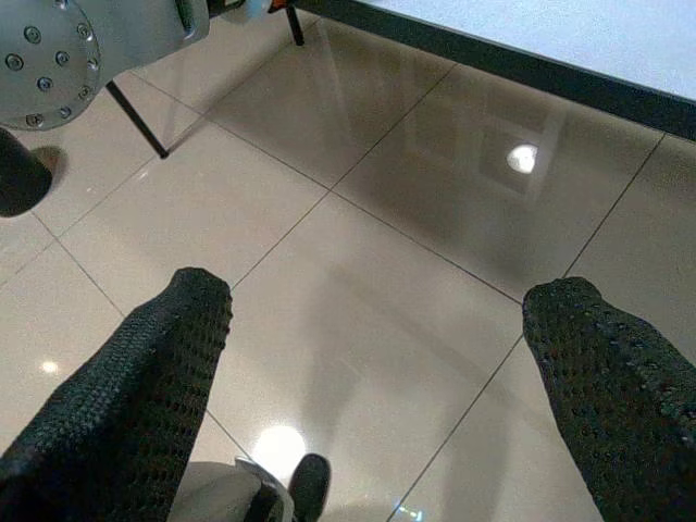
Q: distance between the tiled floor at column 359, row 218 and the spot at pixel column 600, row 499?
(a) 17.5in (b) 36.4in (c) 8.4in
(b) 36.4in
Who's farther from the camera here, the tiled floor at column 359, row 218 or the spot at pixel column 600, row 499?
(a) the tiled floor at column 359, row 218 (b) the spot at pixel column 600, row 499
(a) the tiled floor at column 359, row 218
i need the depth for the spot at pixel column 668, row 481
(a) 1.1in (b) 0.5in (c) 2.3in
(c) 2.3in
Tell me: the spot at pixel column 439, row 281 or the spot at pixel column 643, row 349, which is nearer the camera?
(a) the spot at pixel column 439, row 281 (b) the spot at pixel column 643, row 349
(b) the spot at pixel column 643, row 349
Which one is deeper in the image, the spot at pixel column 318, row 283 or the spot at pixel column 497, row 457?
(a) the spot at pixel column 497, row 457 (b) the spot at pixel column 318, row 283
(b) the spot at pixel column 318, row 283
